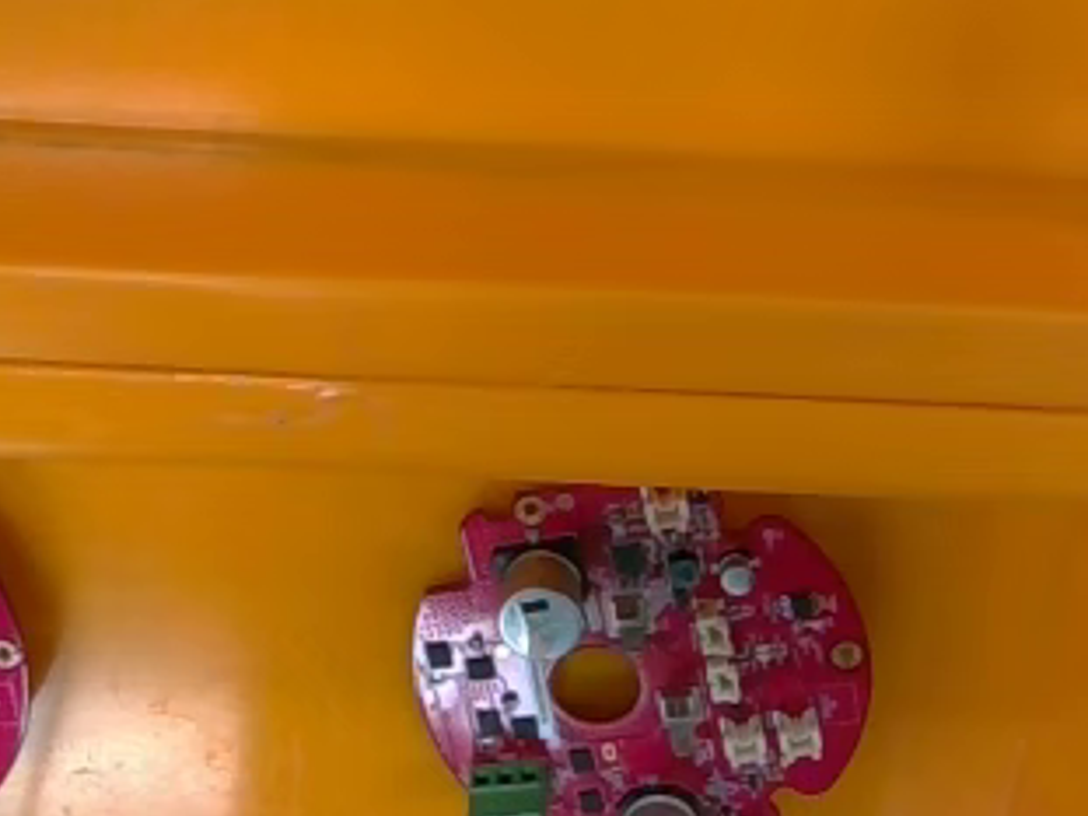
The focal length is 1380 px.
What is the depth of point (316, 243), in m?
0.208
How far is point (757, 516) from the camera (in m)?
0.268
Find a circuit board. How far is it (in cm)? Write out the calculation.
Position in the image: (575, 660)
Edges: (418, 674), (869, 674)
Apparent size = 869 - 418 = 451 px
Physical size ≈ 9.0 cm
Distance = focal length · physical size / apparent size = 1380 · 9.0 / 451 = 27.5 cm
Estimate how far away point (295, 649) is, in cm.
28.5
